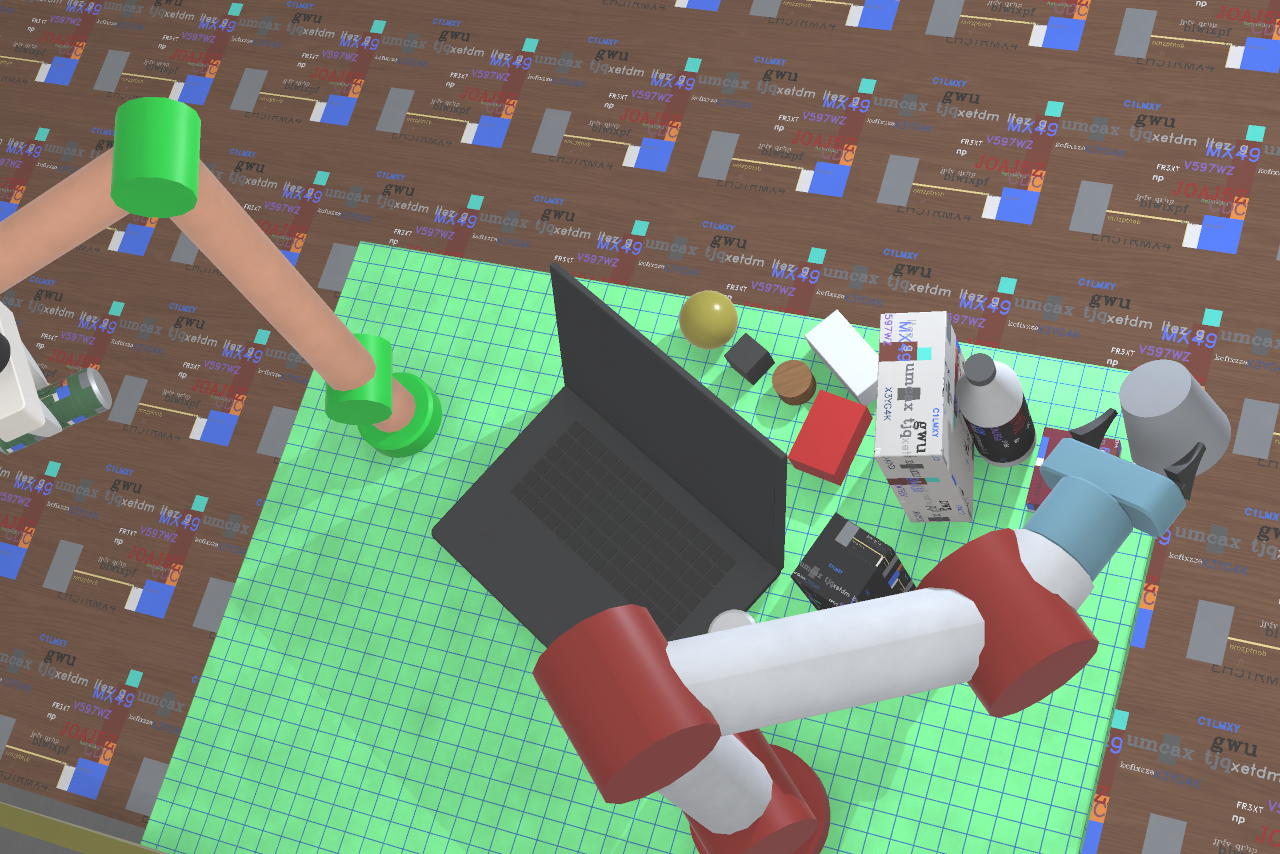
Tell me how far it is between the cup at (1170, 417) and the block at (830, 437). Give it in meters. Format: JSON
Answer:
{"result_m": 0.51}
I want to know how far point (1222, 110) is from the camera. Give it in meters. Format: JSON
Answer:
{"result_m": 3.00}
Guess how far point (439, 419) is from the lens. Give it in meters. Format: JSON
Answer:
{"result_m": 2.30}
